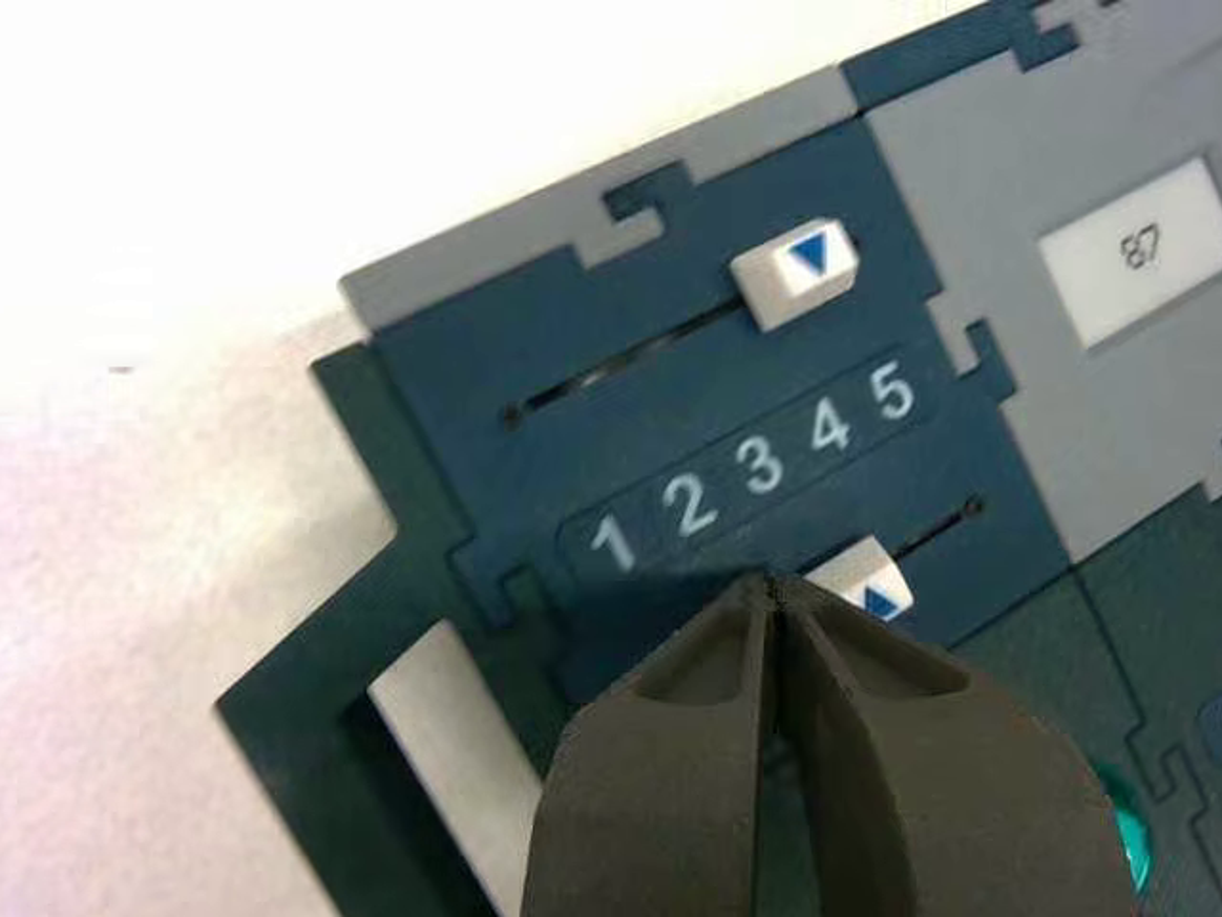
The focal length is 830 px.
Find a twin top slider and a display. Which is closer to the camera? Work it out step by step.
Twin top slider: at (797, 274), depth ≈ 13.8 cm
Display: at (1144, 251), depth ≈ 17.5 cm
Comparison: 13.8 < 17.5
Answer: twin top slider
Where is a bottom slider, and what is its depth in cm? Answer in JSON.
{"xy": [869, 575], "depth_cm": 14.9}
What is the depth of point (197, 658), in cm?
20.5
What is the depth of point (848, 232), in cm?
15.6
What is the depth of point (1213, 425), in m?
0.178
